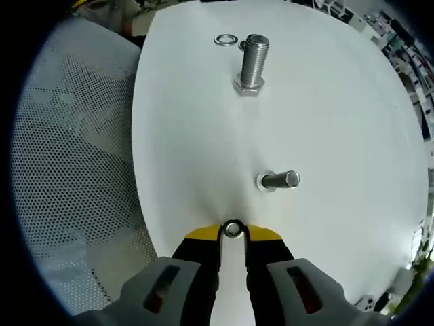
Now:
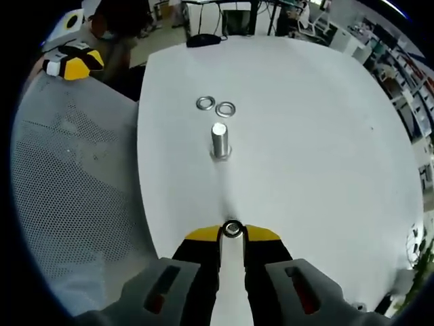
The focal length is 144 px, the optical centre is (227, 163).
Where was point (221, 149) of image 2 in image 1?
[252, 76]
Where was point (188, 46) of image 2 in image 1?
[202, 1]
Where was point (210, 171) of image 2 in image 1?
[234, 107]
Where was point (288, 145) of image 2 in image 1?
[326, 94]
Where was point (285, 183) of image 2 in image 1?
[328, 136]
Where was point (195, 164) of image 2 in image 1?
[212, 97]
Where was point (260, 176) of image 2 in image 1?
[300, 122]
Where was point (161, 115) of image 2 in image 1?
[169, 51]
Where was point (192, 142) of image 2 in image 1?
[209, 74]
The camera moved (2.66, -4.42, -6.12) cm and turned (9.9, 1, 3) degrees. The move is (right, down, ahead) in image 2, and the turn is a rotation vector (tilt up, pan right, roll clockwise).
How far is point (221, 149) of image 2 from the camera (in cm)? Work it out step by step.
Match in image 1: (252, 76)
Lens distortion: too large to triangulate
Depth ~ 18.8 cm
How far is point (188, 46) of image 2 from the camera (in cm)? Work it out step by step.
Match in image 1: (202, 1)
Lens distortion: too large to triangulate
Depth ~ 33.4 cm
